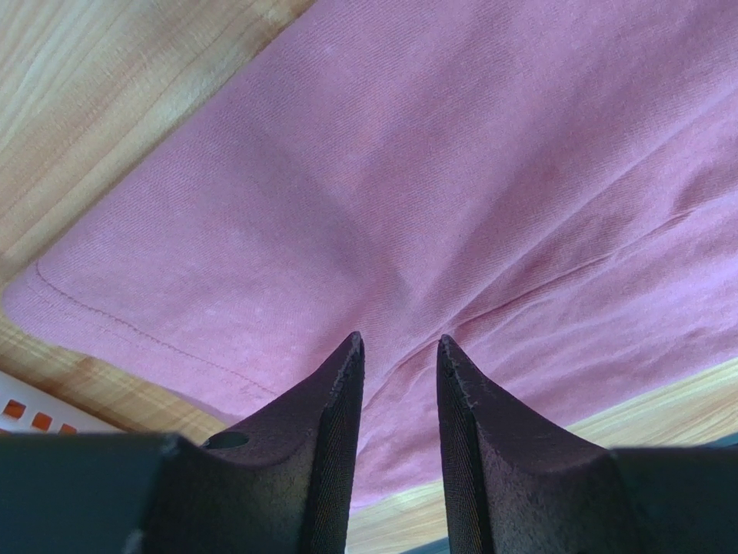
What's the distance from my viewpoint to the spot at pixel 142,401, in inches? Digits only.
9.0
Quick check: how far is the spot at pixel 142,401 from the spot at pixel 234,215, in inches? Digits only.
4.6
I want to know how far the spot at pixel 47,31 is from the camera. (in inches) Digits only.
5.2
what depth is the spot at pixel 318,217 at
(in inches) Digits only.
6.5
